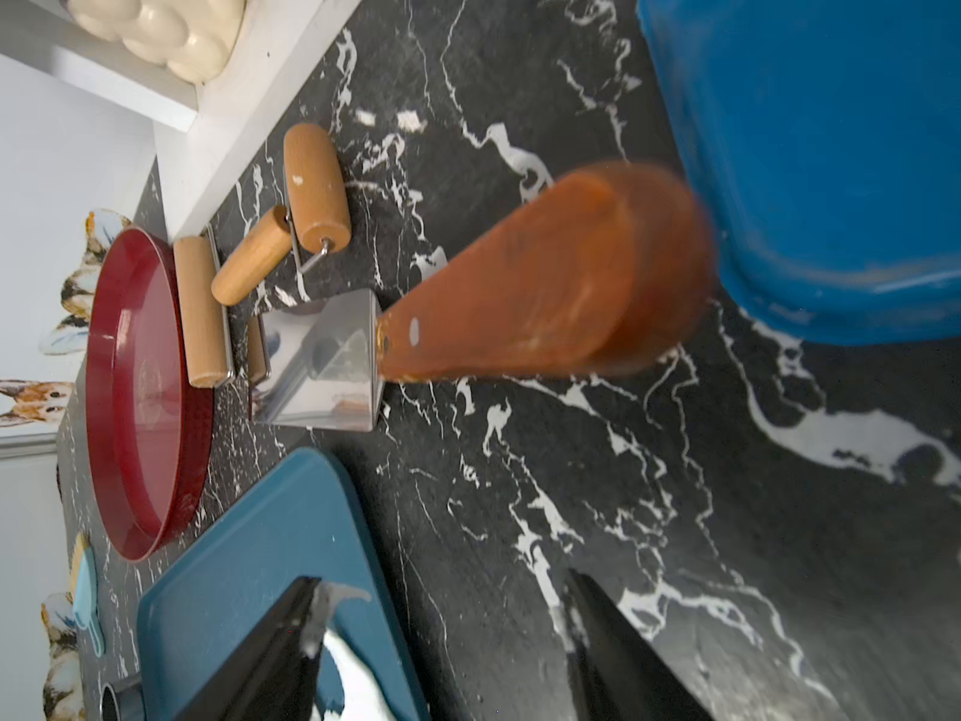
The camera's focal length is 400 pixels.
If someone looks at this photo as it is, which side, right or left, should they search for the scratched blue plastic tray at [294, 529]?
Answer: left
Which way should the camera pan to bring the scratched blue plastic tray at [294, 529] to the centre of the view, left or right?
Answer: left
